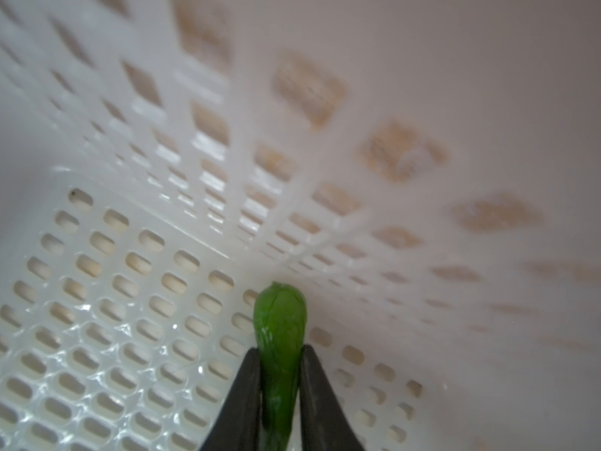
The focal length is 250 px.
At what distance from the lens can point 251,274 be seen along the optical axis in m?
0.11

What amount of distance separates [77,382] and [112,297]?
1.36 inches

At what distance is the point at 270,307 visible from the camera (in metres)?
0.09

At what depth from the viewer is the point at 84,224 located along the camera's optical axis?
0.316 ft

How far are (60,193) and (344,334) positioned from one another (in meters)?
0.13

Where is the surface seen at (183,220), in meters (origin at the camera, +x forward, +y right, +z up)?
(0.098, -0.047, 0.002)

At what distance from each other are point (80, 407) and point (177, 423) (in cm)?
3.9

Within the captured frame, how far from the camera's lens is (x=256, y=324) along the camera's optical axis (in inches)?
3.56

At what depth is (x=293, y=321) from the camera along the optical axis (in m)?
0.09

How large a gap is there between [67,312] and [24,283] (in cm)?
2.0

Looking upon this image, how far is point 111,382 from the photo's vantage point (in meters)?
0.10

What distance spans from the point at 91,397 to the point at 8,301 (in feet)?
0.16

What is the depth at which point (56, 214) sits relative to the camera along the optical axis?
0.308 ft

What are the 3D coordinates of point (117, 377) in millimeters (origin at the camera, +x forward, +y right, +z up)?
(101, -76, -59)

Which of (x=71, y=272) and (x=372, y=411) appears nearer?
(x=71, y=272)

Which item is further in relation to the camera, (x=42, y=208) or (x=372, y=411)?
(x=372, y=411)

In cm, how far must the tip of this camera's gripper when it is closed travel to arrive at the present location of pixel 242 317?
2.2

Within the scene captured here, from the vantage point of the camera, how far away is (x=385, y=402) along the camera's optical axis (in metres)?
0.12

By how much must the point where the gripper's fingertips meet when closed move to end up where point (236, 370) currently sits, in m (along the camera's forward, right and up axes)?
(0.010, -0.018, -0.010)

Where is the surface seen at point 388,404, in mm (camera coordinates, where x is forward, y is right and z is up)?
(118, 38, -73)

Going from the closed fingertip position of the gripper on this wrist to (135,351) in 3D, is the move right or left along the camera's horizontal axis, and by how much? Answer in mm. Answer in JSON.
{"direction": "left", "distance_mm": 60}

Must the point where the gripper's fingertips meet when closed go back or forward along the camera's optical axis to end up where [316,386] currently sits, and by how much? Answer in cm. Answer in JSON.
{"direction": "back", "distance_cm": 2.2}

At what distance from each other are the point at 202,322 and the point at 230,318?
12 mm

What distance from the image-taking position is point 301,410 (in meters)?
0.08
